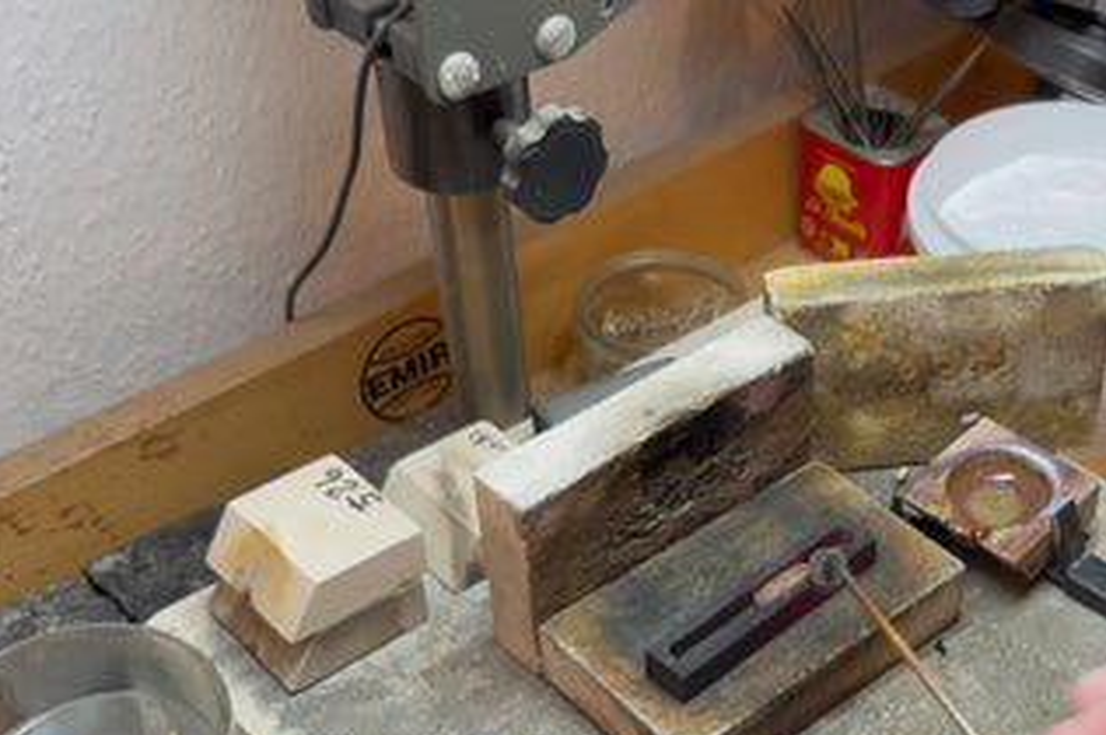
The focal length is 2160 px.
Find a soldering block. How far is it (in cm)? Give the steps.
Location: (771, 666)
Opposite edges: (582, 712), (936, 544)
Span in pixels = √((936 − 582)² + (712 − 544)²) = 392 px
Physical span ≈ 11.9 cm
Distance = focal length × physical span ÷ span in pixels = 2160 × 11.9 ÷ 392 = 65.6 cm
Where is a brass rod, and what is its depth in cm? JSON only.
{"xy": [936, 691], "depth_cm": 63.4}
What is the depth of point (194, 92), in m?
0.748
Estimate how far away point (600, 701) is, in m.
0.649
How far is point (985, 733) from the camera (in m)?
0.659
